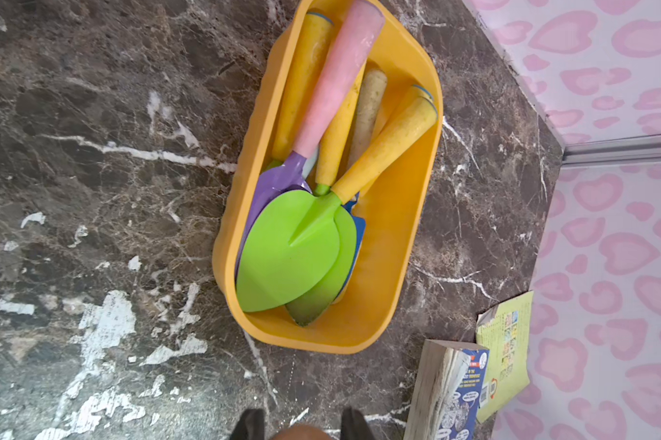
The vertical direction in the picture that takes the shallow orange-yellow plastic storage box at column 353, row 322 to the shovel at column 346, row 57 is up.
Horizontal side of the fingertips where the shovel appears: right
From the camera's view, the shallow orange-yellow plastic storage box at column 353, row 322 is located, with respect to the hand, on the right.
